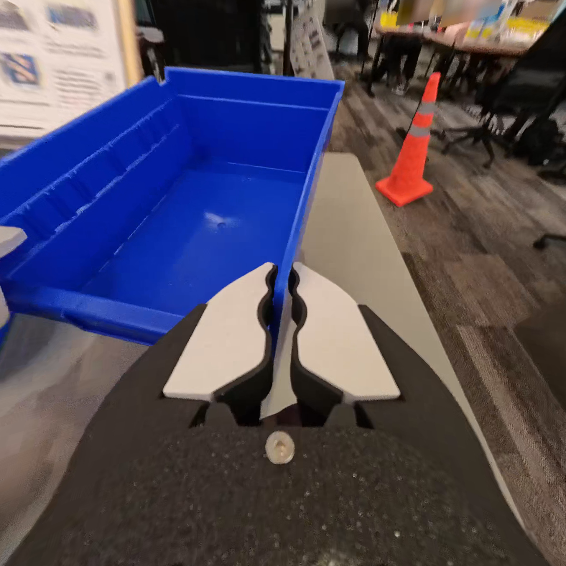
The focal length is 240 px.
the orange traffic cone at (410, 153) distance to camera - 1.544 m.
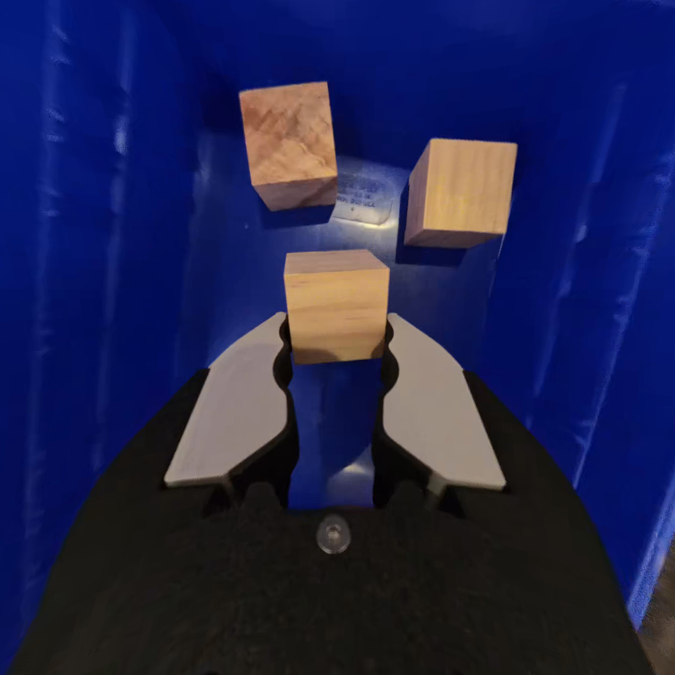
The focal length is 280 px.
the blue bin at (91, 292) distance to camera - 0.113 m.
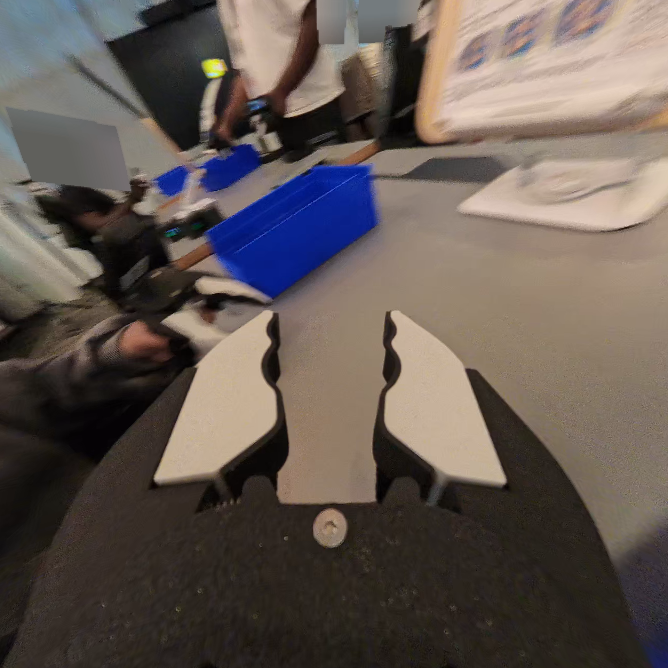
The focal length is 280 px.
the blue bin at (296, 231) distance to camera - 0.449 m.
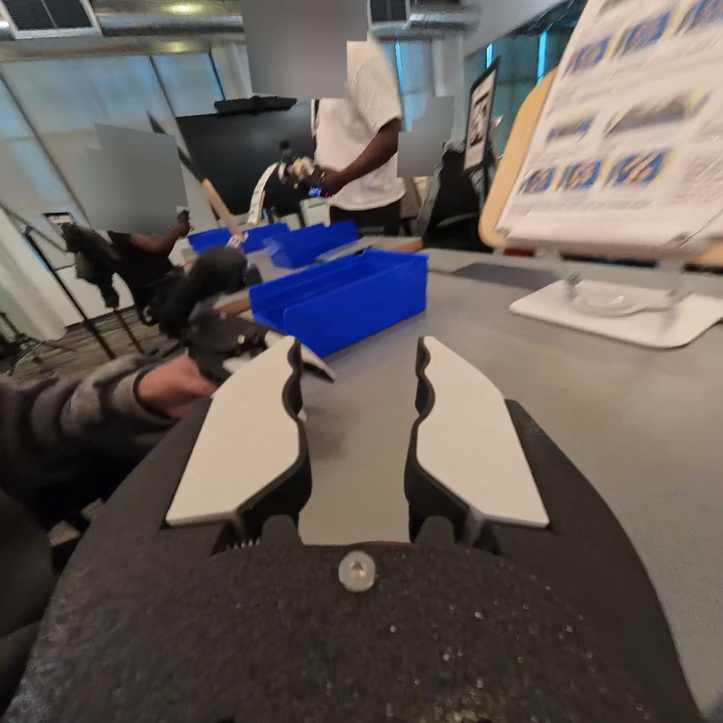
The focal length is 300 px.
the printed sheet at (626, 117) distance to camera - 0.341 m.
